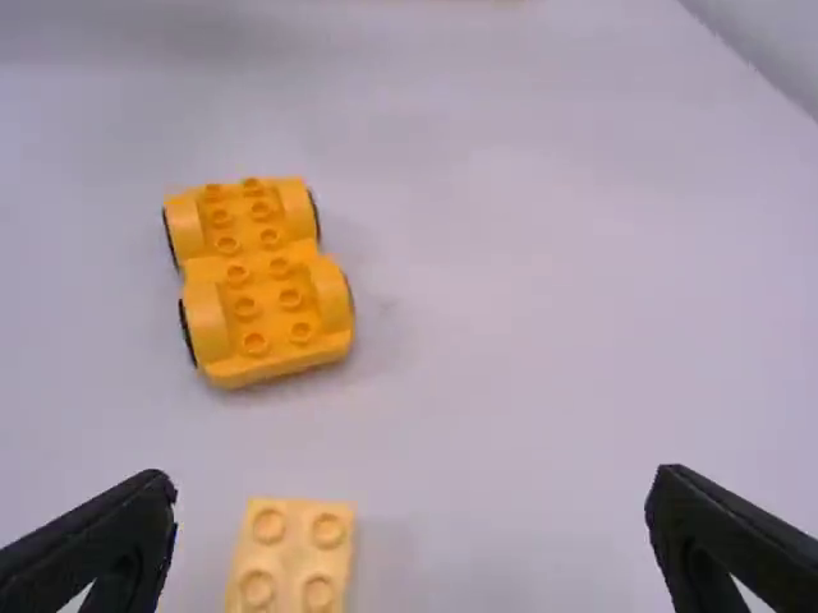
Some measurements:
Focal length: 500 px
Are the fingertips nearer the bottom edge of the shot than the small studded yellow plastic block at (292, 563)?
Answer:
no
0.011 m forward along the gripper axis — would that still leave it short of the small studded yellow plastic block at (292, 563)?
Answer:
yes
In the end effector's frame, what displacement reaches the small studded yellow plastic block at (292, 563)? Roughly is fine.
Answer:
0.03 m left, 0.05 m down, 0.02 m forward
